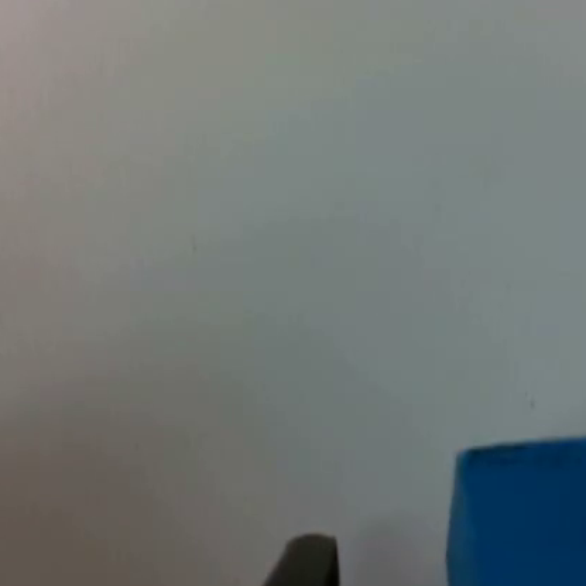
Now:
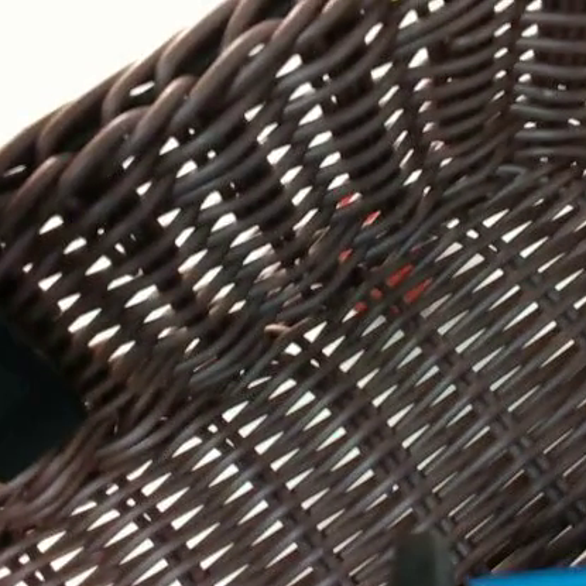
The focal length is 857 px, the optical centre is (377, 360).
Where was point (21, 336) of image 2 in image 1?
moved
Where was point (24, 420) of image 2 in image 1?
out of view
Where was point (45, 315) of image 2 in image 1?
moved
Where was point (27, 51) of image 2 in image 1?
out of view
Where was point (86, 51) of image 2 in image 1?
out of view
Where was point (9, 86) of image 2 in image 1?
out of view
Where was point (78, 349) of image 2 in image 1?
moved
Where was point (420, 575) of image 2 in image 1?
on the gripper
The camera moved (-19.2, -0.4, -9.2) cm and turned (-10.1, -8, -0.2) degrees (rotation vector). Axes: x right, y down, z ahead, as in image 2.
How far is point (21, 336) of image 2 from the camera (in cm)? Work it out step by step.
In image 1: it moved, so can't triangulate
Estimated depth ≈ 15.5 cm
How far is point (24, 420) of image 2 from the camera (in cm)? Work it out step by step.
In image 1: out of view, so can't triangulate
Estimated depth ≈ 16.3 cm
